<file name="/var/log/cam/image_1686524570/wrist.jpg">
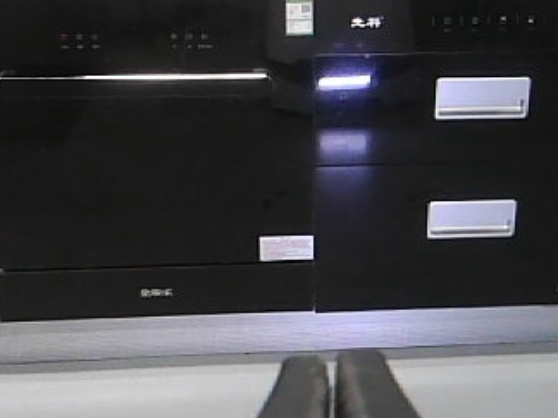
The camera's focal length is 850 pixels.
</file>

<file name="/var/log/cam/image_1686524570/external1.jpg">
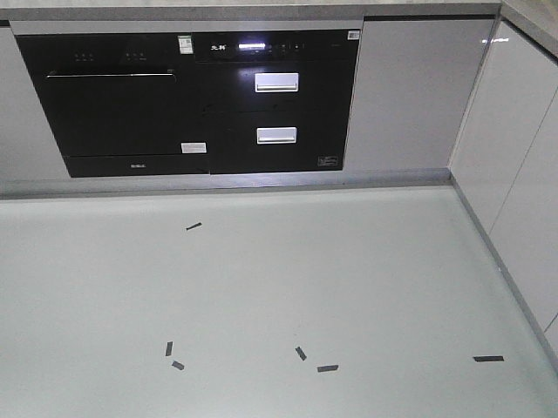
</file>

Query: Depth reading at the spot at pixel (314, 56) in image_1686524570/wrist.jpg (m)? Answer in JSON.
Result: {"answer_m": 1.40}
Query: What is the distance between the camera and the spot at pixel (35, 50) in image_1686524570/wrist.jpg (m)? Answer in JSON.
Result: {"answer_m": 1.39}
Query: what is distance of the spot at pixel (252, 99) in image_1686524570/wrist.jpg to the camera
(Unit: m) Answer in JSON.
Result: {"answer_m": 1.43}
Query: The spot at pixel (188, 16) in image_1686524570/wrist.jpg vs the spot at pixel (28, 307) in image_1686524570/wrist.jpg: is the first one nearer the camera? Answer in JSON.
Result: {"answer": true}
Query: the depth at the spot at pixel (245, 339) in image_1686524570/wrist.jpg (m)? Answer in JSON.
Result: {"answer_m": 1.66}
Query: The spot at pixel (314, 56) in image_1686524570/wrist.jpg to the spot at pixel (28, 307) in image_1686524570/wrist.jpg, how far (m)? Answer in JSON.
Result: {"answer_m": 0.70}
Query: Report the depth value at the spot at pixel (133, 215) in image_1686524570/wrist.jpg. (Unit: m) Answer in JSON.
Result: {"answer_m": 1.52}
